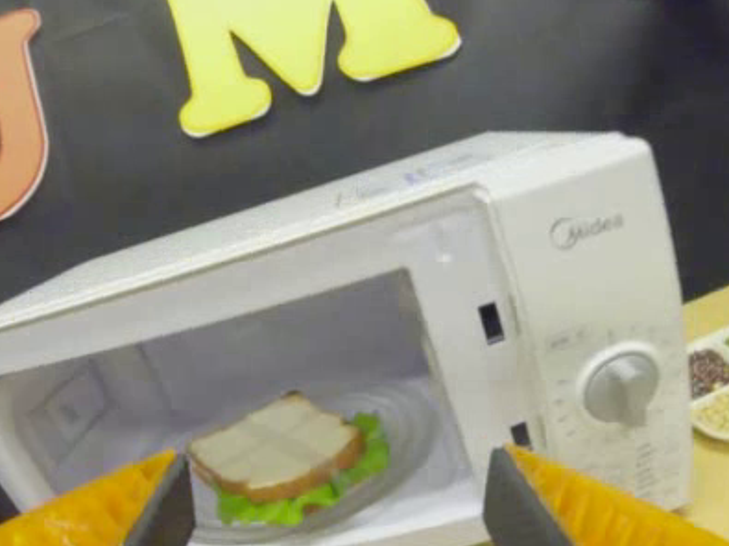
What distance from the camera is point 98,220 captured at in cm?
65.2

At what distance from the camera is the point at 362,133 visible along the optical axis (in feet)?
2.095

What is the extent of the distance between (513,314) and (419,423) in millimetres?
228

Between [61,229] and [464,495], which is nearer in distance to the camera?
[464,495]

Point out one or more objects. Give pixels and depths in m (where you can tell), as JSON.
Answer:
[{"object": "glass plate", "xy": [405, 438]}, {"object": "microwave oven", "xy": [550, 292], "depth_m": 0.255}, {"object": "sandwich", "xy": [281, 454]}]

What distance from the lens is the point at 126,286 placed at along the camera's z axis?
29.4 centimetres

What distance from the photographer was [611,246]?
249mm

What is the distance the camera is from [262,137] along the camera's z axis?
0.641 meters

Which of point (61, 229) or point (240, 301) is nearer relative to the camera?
point (240, 301)

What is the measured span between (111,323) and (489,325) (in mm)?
200

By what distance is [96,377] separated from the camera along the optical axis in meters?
0.501

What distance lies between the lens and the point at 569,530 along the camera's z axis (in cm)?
10.2

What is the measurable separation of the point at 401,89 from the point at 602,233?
1.439ft

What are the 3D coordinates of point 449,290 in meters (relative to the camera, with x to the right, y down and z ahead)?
(0.042, 0.010, 0.287)

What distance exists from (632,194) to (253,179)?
0.482 m

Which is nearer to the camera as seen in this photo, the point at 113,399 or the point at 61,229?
the point at 113,399

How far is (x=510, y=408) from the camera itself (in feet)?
1.001

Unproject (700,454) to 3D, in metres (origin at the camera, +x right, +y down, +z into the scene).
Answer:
(0.231, 0.144, 0.341)
